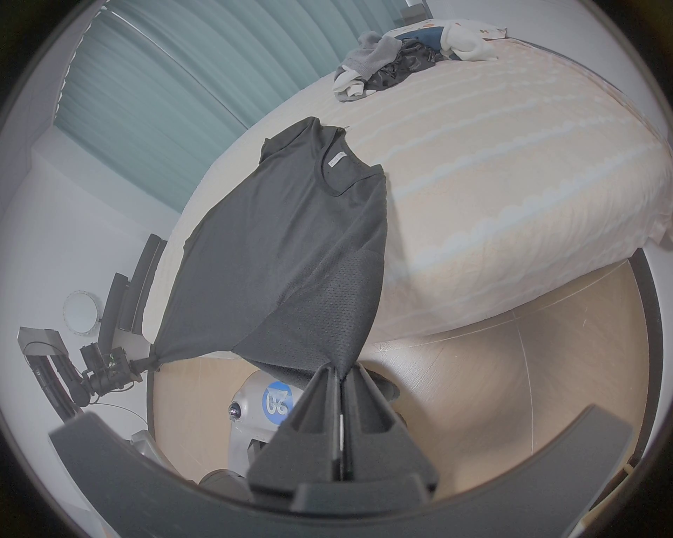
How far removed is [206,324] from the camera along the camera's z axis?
0.858ft

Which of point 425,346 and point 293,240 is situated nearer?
point 293,240

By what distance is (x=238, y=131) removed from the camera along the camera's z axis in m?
1.297

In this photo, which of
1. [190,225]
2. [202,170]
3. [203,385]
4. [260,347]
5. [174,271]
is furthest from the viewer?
[202,170]

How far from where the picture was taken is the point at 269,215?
0.288 m

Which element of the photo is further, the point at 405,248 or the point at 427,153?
the point at 427,153

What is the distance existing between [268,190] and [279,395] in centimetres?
42.6

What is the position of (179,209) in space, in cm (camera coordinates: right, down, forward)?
(-214.5, -82.0, 195.1)

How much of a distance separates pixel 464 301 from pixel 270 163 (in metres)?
0.462

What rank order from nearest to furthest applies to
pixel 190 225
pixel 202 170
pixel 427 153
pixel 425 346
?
pixel 427 153 → pixel 425 346 → pixel 190 225 → pixel 202 170

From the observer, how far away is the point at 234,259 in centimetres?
29.5

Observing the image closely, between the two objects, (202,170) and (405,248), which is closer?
(405,248)

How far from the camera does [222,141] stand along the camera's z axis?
134.0cm

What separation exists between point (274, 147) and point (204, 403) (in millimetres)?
1377

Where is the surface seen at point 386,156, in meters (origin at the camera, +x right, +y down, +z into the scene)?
(0.066, -0.147, 0.210)

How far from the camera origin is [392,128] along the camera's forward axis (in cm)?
23.1

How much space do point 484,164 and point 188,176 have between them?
2511 millimetres

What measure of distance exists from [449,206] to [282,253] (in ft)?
0.628

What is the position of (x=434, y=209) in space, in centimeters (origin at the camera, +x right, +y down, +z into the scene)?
(9.1, -5.5, 14.9)

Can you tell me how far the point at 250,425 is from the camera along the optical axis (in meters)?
0.328

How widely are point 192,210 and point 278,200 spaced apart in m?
0.825

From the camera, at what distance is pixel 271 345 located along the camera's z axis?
13.3 centimetres

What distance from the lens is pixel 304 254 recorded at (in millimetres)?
197
